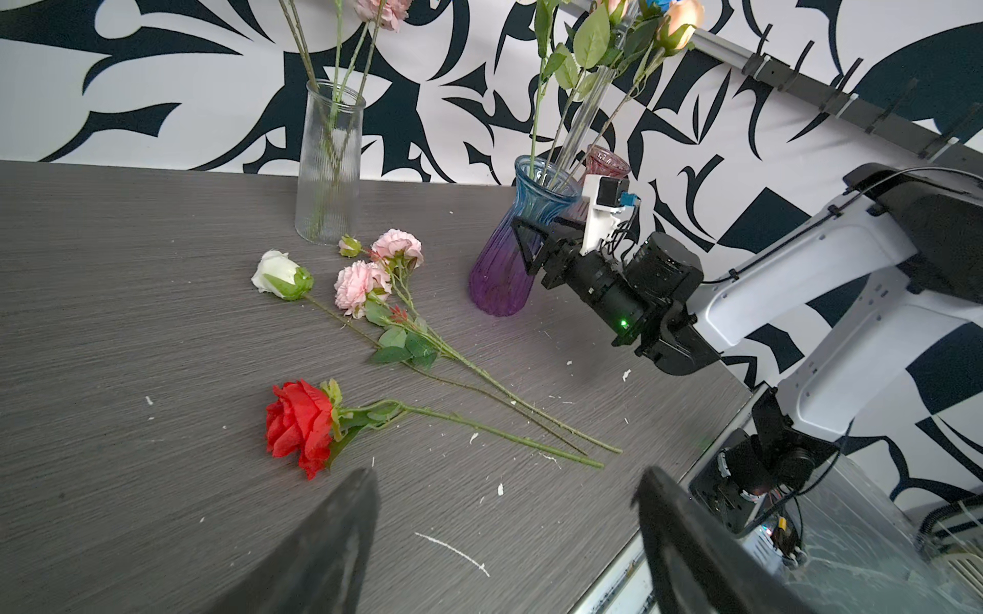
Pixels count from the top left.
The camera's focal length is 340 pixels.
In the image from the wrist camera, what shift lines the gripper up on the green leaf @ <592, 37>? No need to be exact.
right 4 in, then up 6 in
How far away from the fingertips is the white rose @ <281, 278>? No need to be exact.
17 in
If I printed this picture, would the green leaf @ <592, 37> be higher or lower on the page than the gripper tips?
higher
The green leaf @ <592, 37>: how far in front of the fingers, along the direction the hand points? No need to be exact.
15 in
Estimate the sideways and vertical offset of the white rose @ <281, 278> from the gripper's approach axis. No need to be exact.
left 10 in, then down 3 in
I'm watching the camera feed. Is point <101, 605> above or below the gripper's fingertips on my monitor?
below
